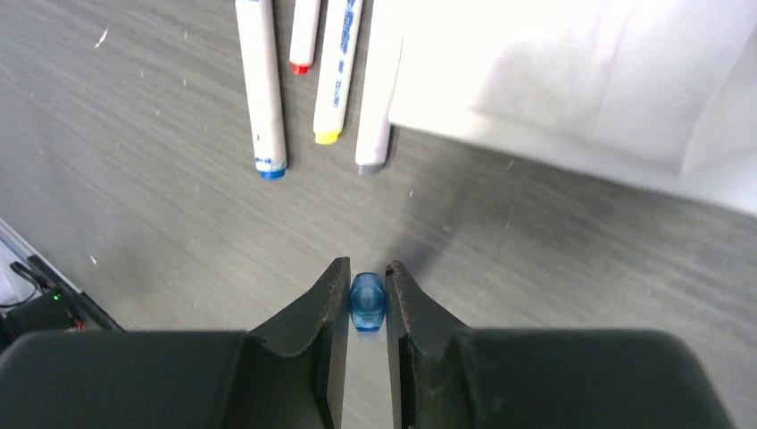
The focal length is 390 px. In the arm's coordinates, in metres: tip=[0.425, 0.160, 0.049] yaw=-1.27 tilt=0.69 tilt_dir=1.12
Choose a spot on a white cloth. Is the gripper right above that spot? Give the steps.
White cloth: at (571, 71)
Spot straight below the gripper: (408, 229)
Offset right in the picture: about 0.059 m
Offset up in the picture: about 0.072 m
Picture right, in the arm's axes = (cos(yaw), sin(yaw)) = (cos(-1.27), sin(-1.27)) = (0.296, -0.955)
Picture up, in the arm's axes = (-sin(yaw), cos(yaw)) = (0.955, 0.296)
Move = offset right * picture right + offset up * picture up = 0.059 * (0.296, -0.955) + 0.072 * (0.955, 0.296) = (0.086, -0.035) m
New position = tip + move = (0.425, 0.160) + (0.086, -0.035) = (0.511, 0.125) m
Distance to move = sqrt(0.086^2 + (-0.035)^2) = 0.093 m
Lined up (within 0.02 m)? 0.093 >= 0.02, so no
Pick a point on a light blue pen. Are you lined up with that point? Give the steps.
Light blue pen: at (367, 304)
Spot straight below the gripper: (408, 229)
Offset right in the picture: about 0.014 m (measured in the arm's xy plane; from this camera angle, the point appears left of the landing spot)
Offset up in the picture: about 0.000 m
Picture right, in the arm's axes = (cos(yaw), sin(yaw)) = (cos(-1.27), sin(-1.27)) = (0.296, -0.955)
Picture up, in the arm's axes = (-sin(yaw), cos(yaw)) = (0.955, 0.296)
Move = offset right * picture right + offset up * picture up = 0.014 * (0.296, -0.955) + 0.000 * (0.955, 0.296) = (0.004, -0.013) m
New position = tip + move = (0.425, 0.160) + (0.004, -0.013) = (0.429, 0.147) m
Distance to move = sqrt(0.004^2 + (-0.013)^2) = 0.014 m
Lined up (within 0.02 m)? 0.014 < 0.02, so yes
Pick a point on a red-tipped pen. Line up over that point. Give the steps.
Red-tipped pen: at (303, 31)
Spot straight below the gripper: (408, 229)
Offset right in the picture: about -0.043 m
Offset up in the picture: about 0.082 m
Picture right, in the arm's axes = (cos(yaw), sin(yaw)) = (cos(-1.27), sin(-1.27)) = (0.296, -0.955)
Picture up, in the arm's axes = (-sin(yaw), cos(yaw)) = (0.955, 0.296)
Move = offset right * picture right + offset up * picture up = -0.043 * (0.296, -0.955) + 0.082 * (0.955, 0.296) = (0.066, 0.065) m
New position = tip + move = (0.425, 0.160) + (0.066, 0.065) = (0.491, 0.225) m
Distance to move = sqrt(0.066^2 + 0.065^2) = 0.093 m
Lined up before moving (within 0.02 m)? 0.093 >= 0.02, so no
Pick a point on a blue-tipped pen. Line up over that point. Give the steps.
Blue-tipped pen: at (261, 89)
Spot straight below the gripper: (408, 229)
Offset right in the picture: about -0.067 m
Offset up in the picture: about 0.060 m
Picture right, in the arm's axes = (cos(yaw), sin(yaw)) = (cos(-1.27), sin(-1.27)) = (0.296, -0.955)
Picture up, in the arm's axes = (-sin(yaw), cos(yaw)) = (0.955, 0.296)
Move = offset right * picture right + offset up * picture up = -0.067 * (0.296, -0.955) + 0.060 * (0.955, 0.296) = (0.037, 0.082) m
New position = tip + move = (0.425, 0.160) + (0.037, 0.082) = (0.462, 0.242) m
Distance to move = sqrt(0.037^2 + 0.082^2) = 0.090 m
Lined up before moving (within 0.02 m)? 0.090 >= 0.02, so no
